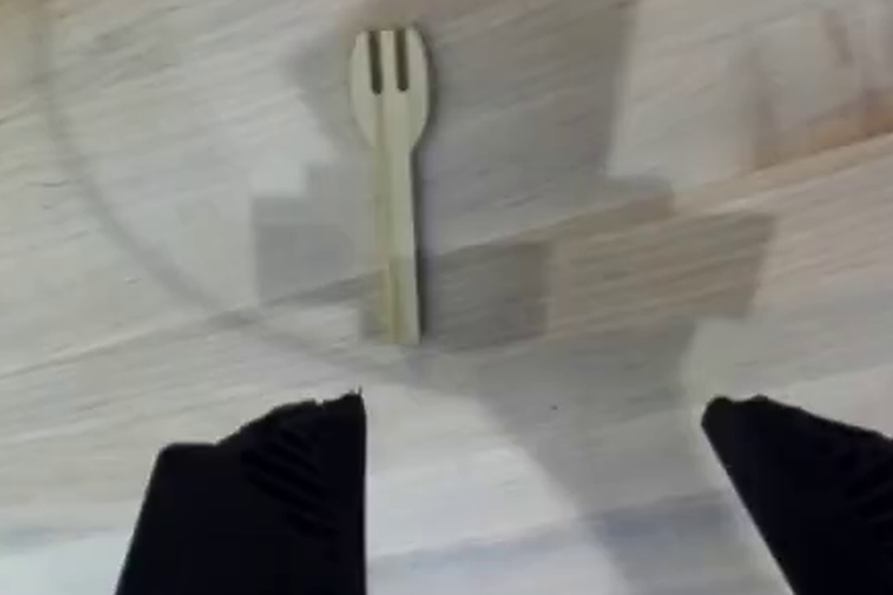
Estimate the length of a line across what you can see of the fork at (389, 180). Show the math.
Real span ≈ 11.3 cm
Edges: (389, 27), (389, 338)
Apparent span = 338 − 27 = 311 px
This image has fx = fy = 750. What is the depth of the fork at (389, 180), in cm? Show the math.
Depth = focal length × real span ÷ apparent span = 750 × 11.3 ÷ 311 = 27.3 cm
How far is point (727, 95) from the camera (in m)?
0.248
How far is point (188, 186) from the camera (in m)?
0.274
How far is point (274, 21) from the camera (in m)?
0.246
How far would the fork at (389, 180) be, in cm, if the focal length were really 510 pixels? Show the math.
Depth = focal length × real span ÷ apparent span = 510 × 11.3 ÷ 311 = 18.5 cm
